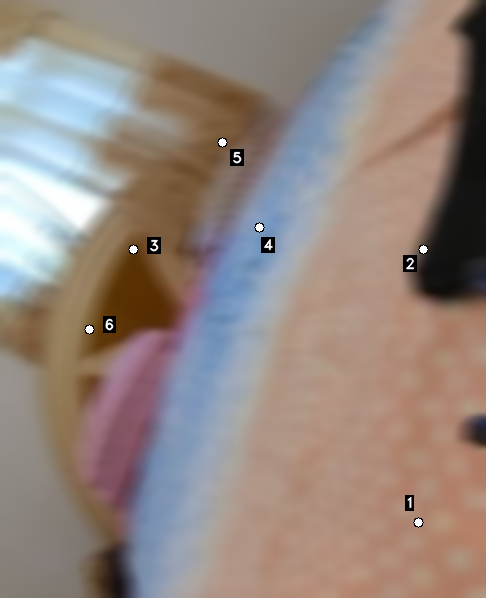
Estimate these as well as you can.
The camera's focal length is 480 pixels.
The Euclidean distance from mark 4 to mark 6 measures 101cm.
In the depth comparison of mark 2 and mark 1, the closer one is mark 1.
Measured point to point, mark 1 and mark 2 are 13cm apart.
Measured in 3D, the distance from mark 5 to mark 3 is 56cm.
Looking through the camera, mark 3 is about 175cm away.
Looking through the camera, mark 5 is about 186cm away.
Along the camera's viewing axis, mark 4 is 89cm out.
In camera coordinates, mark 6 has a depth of 167cm.
